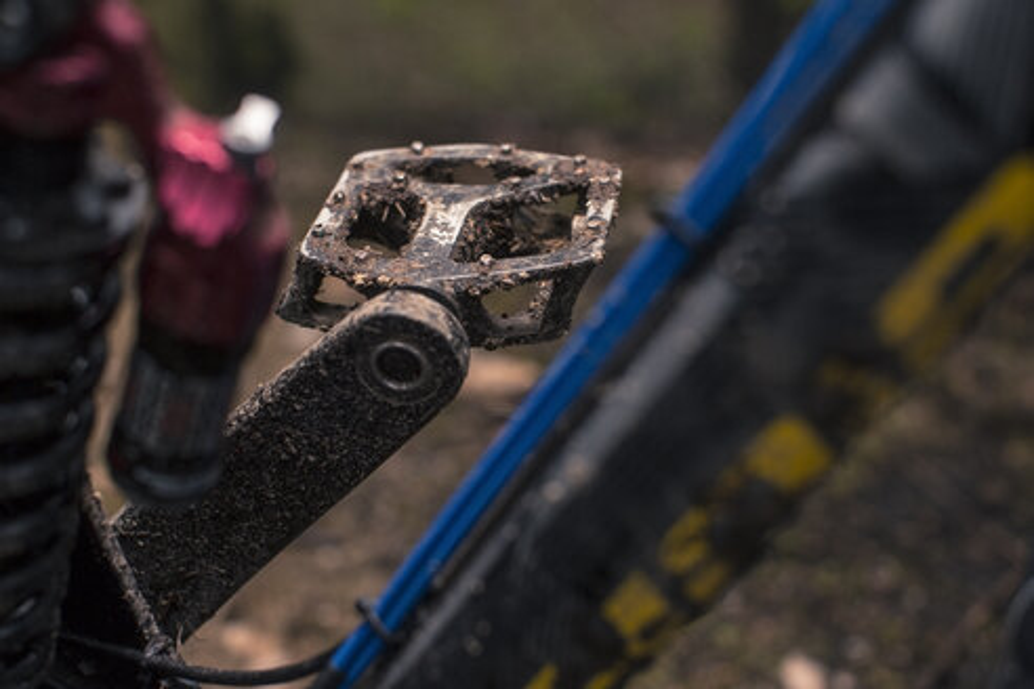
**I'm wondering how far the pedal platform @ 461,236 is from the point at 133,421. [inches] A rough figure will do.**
6 inches

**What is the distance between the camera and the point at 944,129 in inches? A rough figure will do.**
17 inches

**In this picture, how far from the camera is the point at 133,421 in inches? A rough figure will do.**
18 inches

